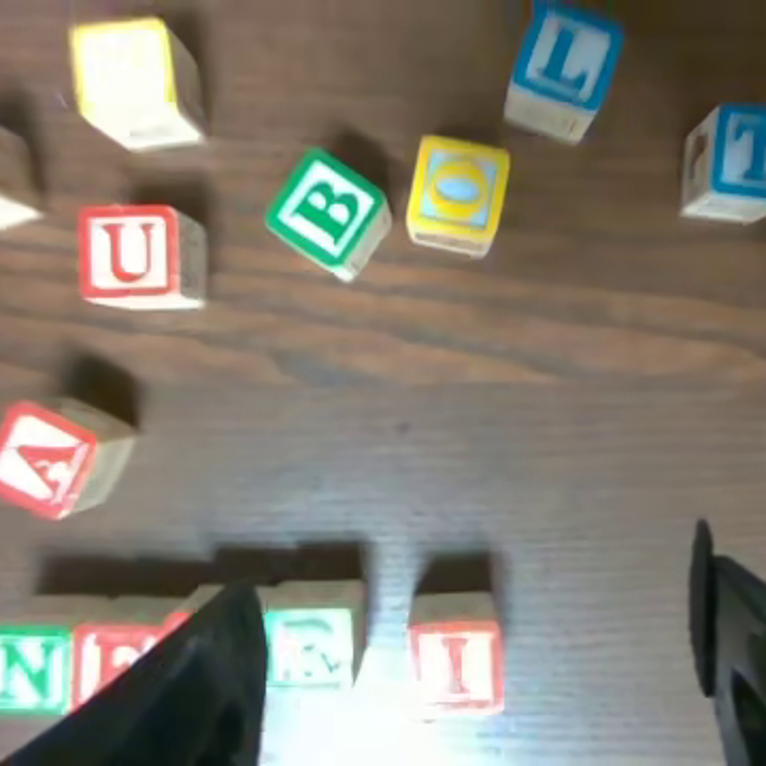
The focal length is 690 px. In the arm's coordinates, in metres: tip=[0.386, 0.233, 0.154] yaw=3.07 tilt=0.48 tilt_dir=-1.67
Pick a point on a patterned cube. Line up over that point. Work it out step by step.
Patterned cube: at (747, 145)
Going straight down, the gripper lands at: (458, 496)
Error right in the image ≈ 0.094 m
Error up in the image ≈ 0.119 m
Image right, in the arm's axes = (cos(yaw), sin(yaw)) = (cos(3.07), sin(3.07)) = (-0.997, 0.072)
Image up, in the arm's axes = (-sin(yaw), cos(yaw)) = (-0.072, -0.997)
Move = error right × image right + error up × image up = 0.094 × (-0.997, 0.072) + 0.119 × (-0.072, -0.997) = (-0.102, -0.112) m
Target = tip + move = (0.386, 0.233) + (-0.102, -0.112) = (0.284, 0.121) m
Distance to move = √((-0.102)² + (-0.112)²) = 0.151 m
Lined up already (within 0.02 m)? 0.151 ≥ 0.02, so no
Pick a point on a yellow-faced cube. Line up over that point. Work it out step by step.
Yellow-faced cube: at (458, 192)
Going straight down, the gripper lands at: (458, 496)
Error right in the image ≈ -0.001 m
Error up in the image ≈ 0.102 m
Image right, in the arm's axes = (cos(yaw), sin(yaw)) = (cos(3.07), sin(3.07)) = (-0.997, 0.072)
Image up, in the arm's axes = (-sin(yaw), cos(yaw)) = (-0.072, -0.997)
Move = error right × image right + error up × image up = -0.001 × (-0.997, 0.072) + 0.102 × (-0.072, -0.997) = (-0.006, -0.102) m
Target = tip + move = (0.386, 0.233) + (-0.006, -0.102) = (0.380, 0.131) m
Distance to move = √((-0.006)² + (-0.102)²) = 0.102 m
Lined up already (within 0.02 m)? 0.102 ≥ 0.02, so no
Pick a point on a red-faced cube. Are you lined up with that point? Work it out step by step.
Red-faced cube: at (141, 243)
Going straight down, the gripper lands at: (458, 496)
Error right in the image ≈ -0.103 m
Error up in the image ≈ 0.084 m
Image right, in the arm's axes = (cos(yaw), sin(yaw)) = (cos(3.07), sin(3.07)) = (-0.997, 0.072)
Image up, in the arm's axes = (-sin(yaw), cos(yaw)) = (-0.072, -0.997)
Move = error right × image right + error up × image up = -0.103 × (-0.997, 0.072) + 0.084 × (-0.072, -0.997) = (0.097, -0.091) m
Target = tip + move = (0.386, 0.233) + (0.097, -0.091) = (0.483, 0.142) m
Distance to move = √(0.097² + (-0.091)²) = 0.133 m
Lined up (within 0.02 m)? 0.133 ≥ 0.02, so no
